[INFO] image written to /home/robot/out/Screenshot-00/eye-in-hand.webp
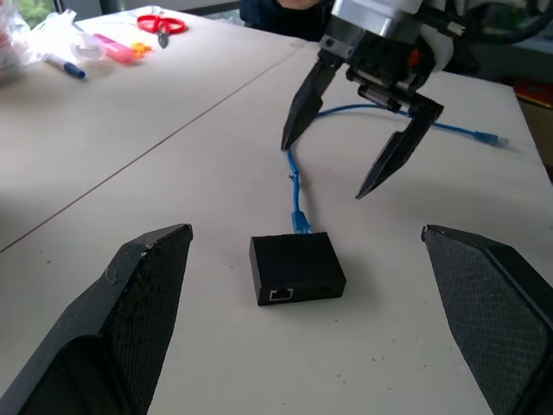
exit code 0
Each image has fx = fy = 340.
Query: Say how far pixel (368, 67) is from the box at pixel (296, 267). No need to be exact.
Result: 14 cm
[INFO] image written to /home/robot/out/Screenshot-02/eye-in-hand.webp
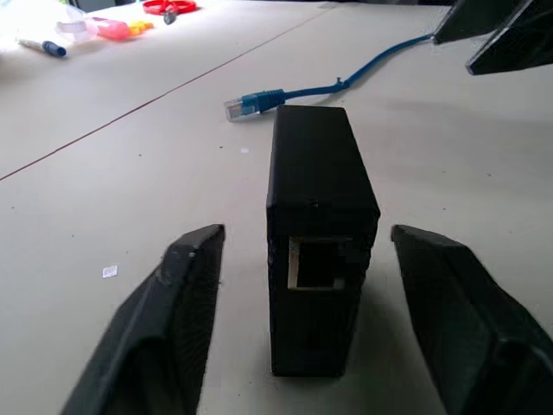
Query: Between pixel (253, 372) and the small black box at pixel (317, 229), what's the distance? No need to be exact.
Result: 5 cm
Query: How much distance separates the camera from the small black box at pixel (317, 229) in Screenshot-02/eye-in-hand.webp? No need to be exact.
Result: 8 cm
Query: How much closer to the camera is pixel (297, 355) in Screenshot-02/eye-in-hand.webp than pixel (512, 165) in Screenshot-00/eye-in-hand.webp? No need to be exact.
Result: 30 cm
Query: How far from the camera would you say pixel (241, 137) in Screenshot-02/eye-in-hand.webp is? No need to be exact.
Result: 21 cm
